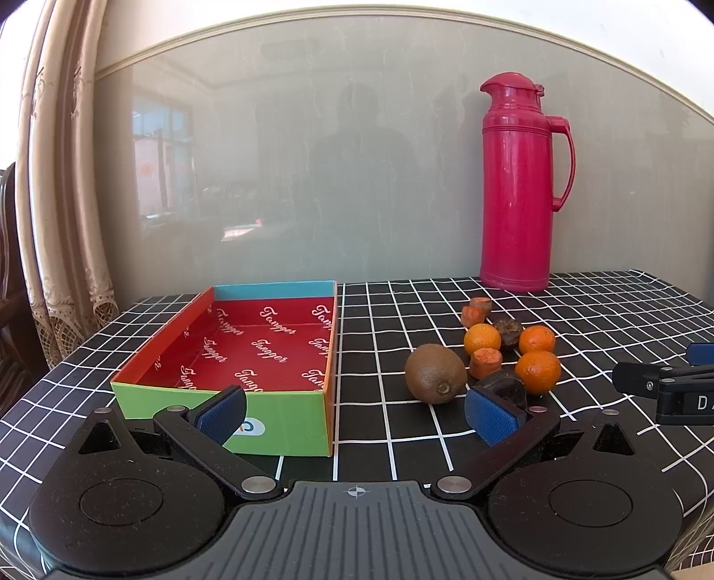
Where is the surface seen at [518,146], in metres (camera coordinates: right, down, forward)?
(0.258, -0.258, 0.440)

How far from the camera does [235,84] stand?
1.613 feet

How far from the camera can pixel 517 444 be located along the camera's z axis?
0.239ft

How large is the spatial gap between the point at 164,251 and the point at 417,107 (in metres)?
0.567

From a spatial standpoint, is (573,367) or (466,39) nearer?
(573,367)

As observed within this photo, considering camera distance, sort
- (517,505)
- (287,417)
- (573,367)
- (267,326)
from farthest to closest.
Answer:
1. (267,326)
2. (573,367)
3. (287,417)
4. (517,505)

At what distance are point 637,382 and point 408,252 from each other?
506mm

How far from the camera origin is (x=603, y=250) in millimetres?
608

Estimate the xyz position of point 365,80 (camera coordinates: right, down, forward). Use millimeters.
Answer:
(15, -411, 500)

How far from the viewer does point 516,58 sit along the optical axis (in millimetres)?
471

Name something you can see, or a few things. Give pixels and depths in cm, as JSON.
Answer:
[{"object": "empty red-lined cardboard box", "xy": [250, 348], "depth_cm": 36.4}, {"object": "fuzzy brown kiwi", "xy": [435, 373], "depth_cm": 25.0}]

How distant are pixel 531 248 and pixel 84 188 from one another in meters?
0.838

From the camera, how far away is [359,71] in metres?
0.493

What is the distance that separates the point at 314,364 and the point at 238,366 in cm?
8.0

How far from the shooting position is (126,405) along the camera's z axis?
0.643 ft

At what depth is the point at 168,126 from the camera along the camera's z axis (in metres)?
0.510

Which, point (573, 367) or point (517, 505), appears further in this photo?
point (573, 367)

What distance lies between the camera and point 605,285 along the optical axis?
1.718ft
